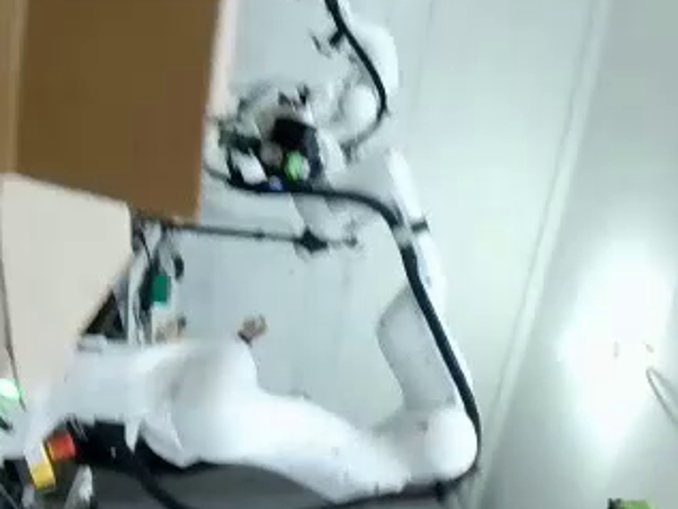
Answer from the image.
d(the surface at (268, 291), the surface at (379, 178))	2.6 metres
the surface at (546, 274) camera distance	3.7 metres
depth of the surface at (484, 225)	3.6 metres
the surface at (108, 353) distance from viewpoint	1.0 metres
the surface at (546, 274) ↔ the surface at (578, 148) distance	0.6 metres
nearer the camera, the surface at (71, 56) or the surface at (578, 148)	the surface at (71, 56)
